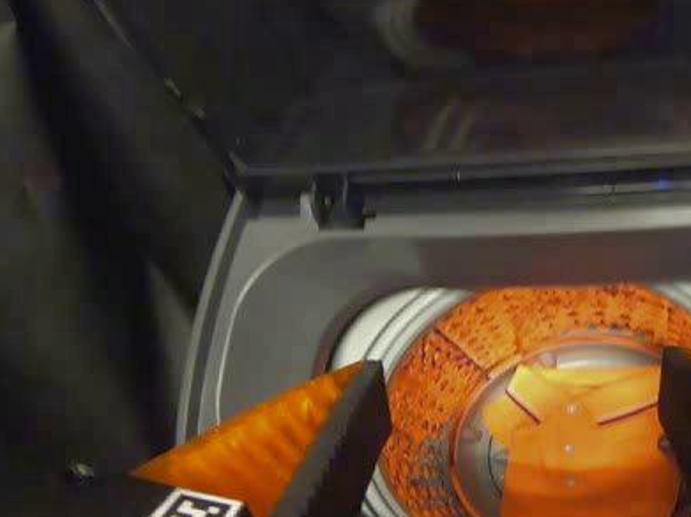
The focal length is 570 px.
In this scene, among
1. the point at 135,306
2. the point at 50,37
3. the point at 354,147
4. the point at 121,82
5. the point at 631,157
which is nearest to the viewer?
the point at 631,157

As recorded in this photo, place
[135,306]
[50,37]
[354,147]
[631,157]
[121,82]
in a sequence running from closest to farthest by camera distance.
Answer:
[631,157], [354,147], [50,37], [121,82], [135,306]

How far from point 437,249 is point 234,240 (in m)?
0.14

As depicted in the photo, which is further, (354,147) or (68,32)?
(68,32)

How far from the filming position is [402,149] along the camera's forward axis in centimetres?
31.6

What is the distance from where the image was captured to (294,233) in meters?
0.37

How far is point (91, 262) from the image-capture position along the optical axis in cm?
74.9

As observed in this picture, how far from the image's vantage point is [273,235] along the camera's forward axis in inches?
14.93

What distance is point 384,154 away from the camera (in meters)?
0.32

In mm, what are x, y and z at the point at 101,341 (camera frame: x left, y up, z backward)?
(365, -157, -772)

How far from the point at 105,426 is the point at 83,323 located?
7.26 inches

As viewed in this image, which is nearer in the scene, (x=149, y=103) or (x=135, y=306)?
(x=149, y=103)

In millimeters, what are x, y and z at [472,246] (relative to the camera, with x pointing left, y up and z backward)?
(-72, 8, -321)

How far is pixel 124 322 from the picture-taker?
81.2cm

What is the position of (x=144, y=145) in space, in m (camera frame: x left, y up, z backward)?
(0.295, 0.162, -0.765)

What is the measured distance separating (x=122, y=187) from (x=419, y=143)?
1.982ft

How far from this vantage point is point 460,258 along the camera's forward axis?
0.34 meters

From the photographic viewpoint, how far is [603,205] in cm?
27.6

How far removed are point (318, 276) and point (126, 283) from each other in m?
0.54

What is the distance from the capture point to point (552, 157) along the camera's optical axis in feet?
0.92

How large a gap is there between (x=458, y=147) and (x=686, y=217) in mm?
130

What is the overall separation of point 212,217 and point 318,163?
0.58m
